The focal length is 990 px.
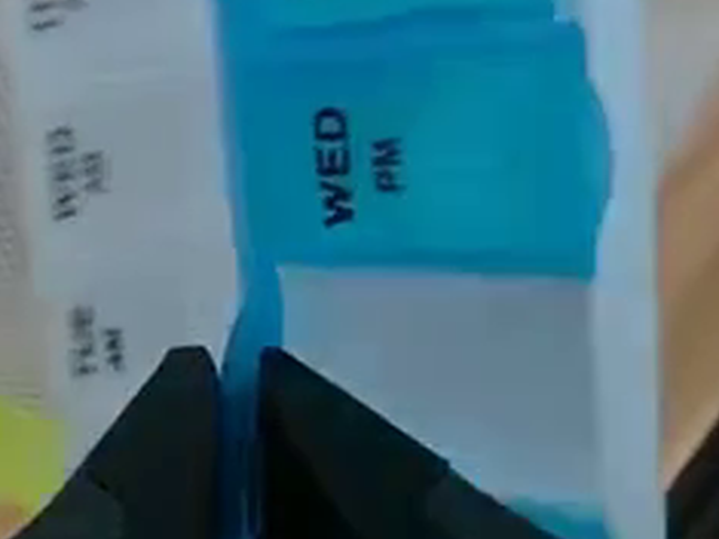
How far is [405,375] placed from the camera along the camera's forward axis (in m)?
0.129

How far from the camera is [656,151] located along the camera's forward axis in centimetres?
32.3

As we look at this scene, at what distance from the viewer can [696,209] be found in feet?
1.090

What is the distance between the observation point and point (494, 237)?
124 millimetres

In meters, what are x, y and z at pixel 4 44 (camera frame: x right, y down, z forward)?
(-0.094, -0.060, 0.248)

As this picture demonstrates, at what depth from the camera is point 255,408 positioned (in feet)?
0.302

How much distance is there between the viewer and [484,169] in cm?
12.3

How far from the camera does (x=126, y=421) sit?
0.082 meters

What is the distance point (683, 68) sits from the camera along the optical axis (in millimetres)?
324

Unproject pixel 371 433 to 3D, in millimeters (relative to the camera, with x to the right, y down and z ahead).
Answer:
(0, 13, 84)

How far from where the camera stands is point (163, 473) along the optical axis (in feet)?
0.241

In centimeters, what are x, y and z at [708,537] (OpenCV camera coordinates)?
(10.6, 8.4, 34.5)

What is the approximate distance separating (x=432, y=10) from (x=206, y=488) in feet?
0.231
